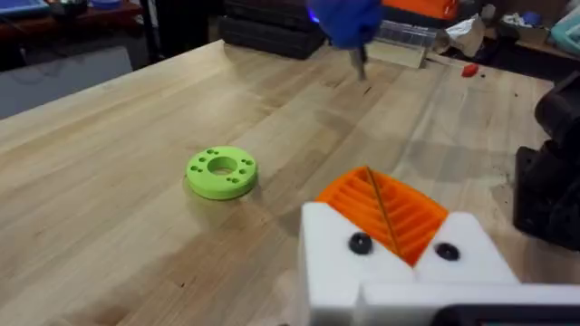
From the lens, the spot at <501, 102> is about 67.6 centimeters away.
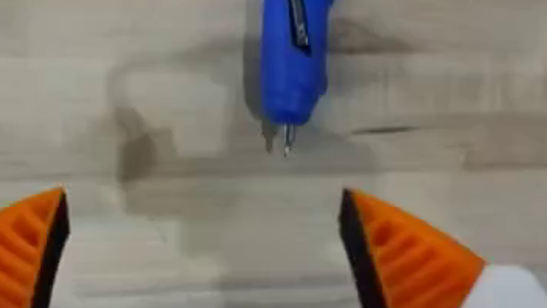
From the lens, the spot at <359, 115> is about 45.9 centimeters away.
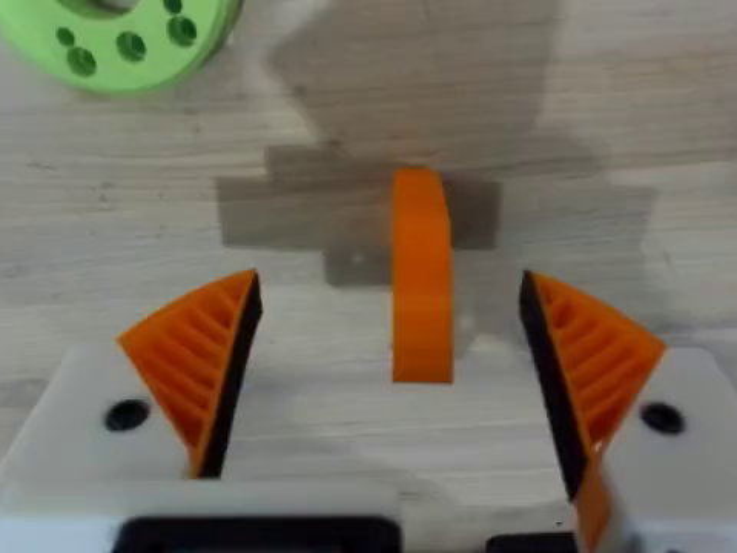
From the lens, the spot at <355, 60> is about 21.6 centimeters away.
